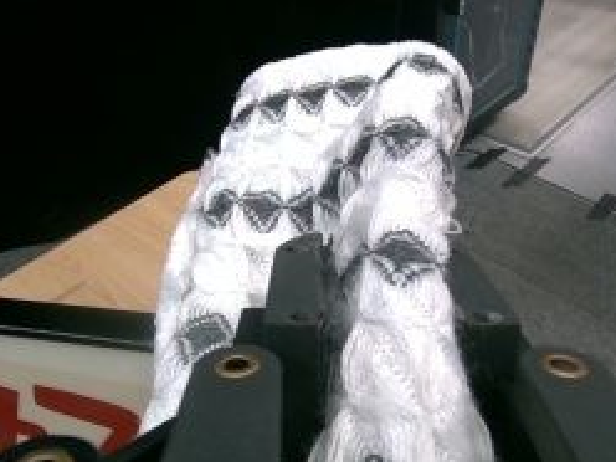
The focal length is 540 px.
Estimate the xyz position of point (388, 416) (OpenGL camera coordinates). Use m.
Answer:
(0.010, -0.023, -0.067)

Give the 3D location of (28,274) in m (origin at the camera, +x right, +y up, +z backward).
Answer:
(-0.291, -0.046, -0.568)

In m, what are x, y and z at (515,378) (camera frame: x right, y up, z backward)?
(0.028, -0.020, -0.071)

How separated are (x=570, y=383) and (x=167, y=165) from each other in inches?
61.55

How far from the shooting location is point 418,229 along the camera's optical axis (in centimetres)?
8.5

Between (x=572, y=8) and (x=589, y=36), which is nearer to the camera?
(x=589, y=36)

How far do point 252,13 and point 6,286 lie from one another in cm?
112.4

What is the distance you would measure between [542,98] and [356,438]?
2.19 metres

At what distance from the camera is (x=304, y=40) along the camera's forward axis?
4.977 feet

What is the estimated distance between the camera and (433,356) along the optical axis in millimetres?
72

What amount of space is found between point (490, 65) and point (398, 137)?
177.2 cm

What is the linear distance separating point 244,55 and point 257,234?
151.5cm

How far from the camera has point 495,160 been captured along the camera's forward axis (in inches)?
68.51

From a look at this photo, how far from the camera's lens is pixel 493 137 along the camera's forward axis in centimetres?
183.4

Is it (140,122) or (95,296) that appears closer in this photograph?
(95,296)

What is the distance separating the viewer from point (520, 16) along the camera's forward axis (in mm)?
1683

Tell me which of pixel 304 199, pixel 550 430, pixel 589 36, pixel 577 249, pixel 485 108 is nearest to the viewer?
pixel 550 430

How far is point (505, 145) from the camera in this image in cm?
179.6

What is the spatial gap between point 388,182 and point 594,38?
2699 millimetres

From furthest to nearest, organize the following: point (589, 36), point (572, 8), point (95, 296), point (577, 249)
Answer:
1. point (572, 8)
2. point (589, 36)
3. point (577, 249)
4. point (95, 296)

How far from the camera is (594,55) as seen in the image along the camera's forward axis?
87.65 inches

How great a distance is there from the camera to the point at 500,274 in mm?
1371
